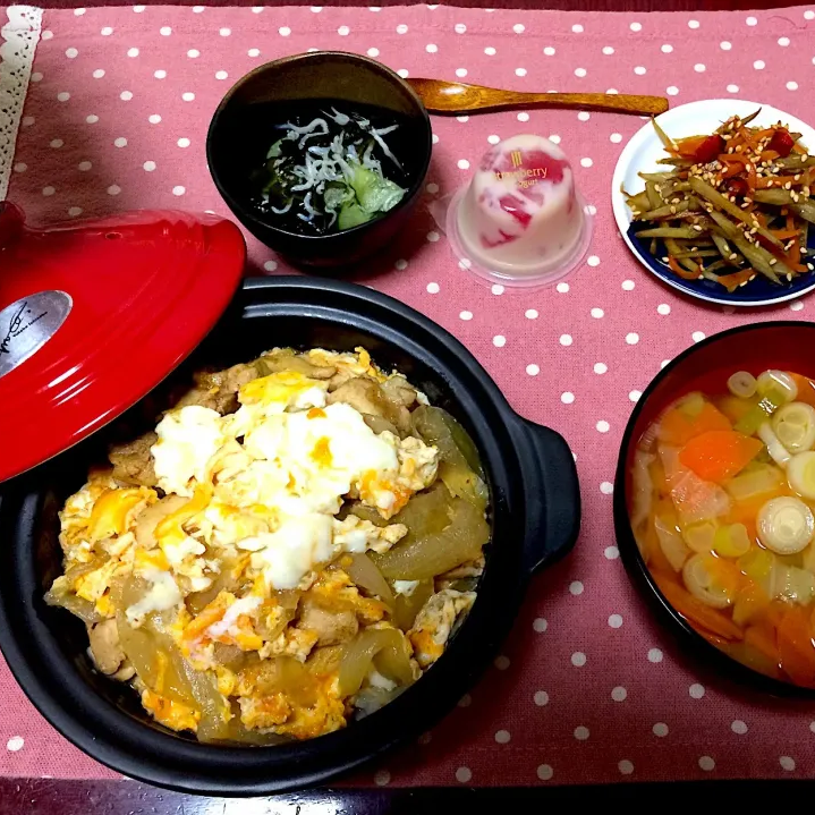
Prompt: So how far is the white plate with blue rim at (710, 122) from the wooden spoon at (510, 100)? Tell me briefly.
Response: 3.6 in

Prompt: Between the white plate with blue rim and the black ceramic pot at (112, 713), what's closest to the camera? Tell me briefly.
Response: The black ceramic pot, I think.

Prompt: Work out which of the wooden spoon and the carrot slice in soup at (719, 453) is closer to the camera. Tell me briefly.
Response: Closer: the carrot slice in soup

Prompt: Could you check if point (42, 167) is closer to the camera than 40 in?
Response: Yes.

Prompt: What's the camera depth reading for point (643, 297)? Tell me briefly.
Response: 16.1 in.

